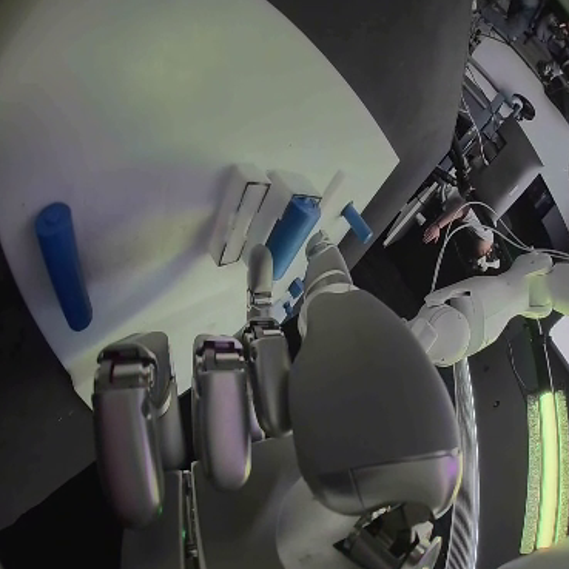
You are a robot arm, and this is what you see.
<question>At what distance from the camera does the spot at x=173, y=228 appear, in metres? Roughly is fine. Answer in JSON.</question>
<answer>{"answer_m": 0.11}</answer>
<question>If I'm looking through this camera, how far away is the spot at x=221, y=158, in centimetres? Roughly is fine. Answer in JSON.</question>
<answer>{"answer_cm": 10}</answer>
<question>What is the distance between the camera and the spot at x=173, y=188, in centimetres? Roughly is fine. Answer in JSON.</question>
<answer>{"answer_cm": 9}</answer>
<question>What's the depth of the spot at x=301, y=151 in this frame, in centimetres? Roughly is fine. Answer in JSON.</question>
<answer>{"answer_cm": 13}</answer>
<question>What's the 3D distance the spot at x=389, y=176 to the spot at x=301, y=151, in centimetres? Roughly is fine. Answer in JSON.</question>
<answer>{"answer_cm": 25}</answer>
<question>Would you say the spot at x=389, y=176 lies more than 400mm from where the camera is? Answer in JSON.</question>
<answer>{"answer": false}</answer>
